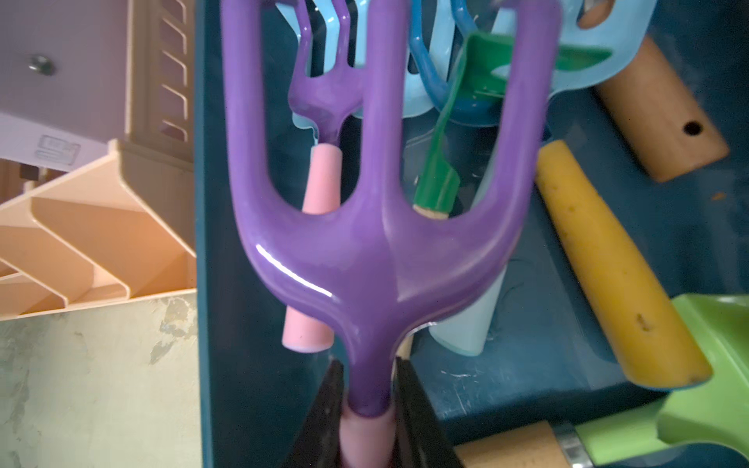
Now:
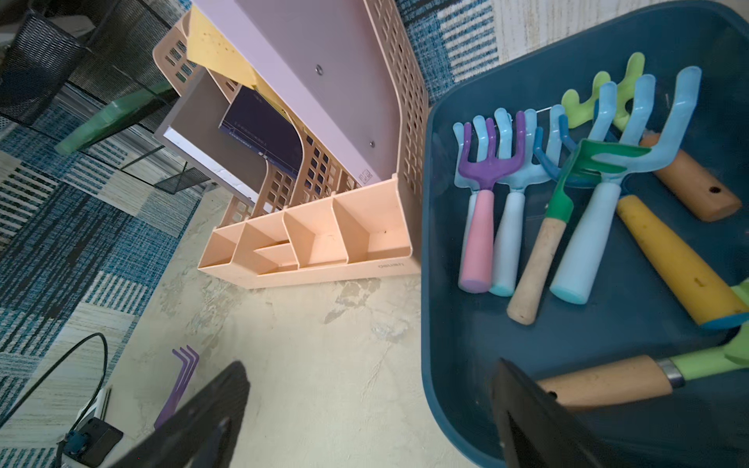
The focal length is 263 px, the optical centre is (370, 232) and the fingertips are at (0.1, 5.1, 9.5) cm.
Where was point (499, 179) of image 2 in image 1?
[354, 111]
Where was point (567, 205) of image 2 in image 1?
[448, 180]
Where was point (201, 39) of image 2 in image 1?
out of view
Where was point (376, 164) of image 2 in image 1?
[76, 114]
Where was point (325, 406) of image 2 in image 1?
out of view
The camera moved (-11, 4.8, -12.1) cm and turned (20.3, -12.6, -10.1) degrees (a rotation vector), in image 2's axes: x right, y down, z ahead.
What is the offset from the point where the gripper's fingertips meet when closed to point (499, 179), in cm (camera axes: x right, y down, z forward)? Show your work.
In image 1: (354, 111)
Lens distortion: small
Without the rotation = (354, 111) rotated by (-20.3, 12.6, 10.1) degrees = (423, 215)
Shift in x = 423 - 499 = -76 px
Pixels from centre = 423 - 370 = 53 px
Depth = (focal length × move right - pixels from centre × move ahead) / shift = (263 × (-11) - 53 × (-12.1)) / (-76) = (-2893 - (-641.3)) / (-76) = -2251.7 / (-76) = 29.6 cm
Right of the camera ≈ 14.6 cm
Down from the camera ≈ -5.5 cm
Offset = (right, down, depth) - fingertips = (14.6, -5.5, 29.6) - (0.1, 5.1, 9.5) = (14.5, -10.6, 20.1) cm
Is that point where the fingertips would close? no
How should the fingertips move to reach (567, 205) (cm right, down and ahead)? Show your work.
In image 1: (448, 180)
Lens distortion: small
Without the rotation = (448, 180) rotated by (-20.3, 12.6, 10.1) degrees = (517, 295)
Shift in y = 295 - 205 = 90 px
Pixels from centre = 295 - 232 = 63 px
Depth = (focal length × move down - pixels from centre × move ahead) / shift = (263 × 4.8 - 63 × (-12.1)) / 90 = (1262.4 - (-762.3)) / 90 = 2024.7 / 90 = 22.5 cm
Right of the camera ≈ 17.0 cm
Down from the camera ≈ -2.2 cm
Offset = (right, down, depth) - fingertips = (17.0, -2.2, 22.5) - (0.1, 5.1, 9.5) = (16.9, -7.3, 13.0) cm
Is that point where the fingertips would close? no
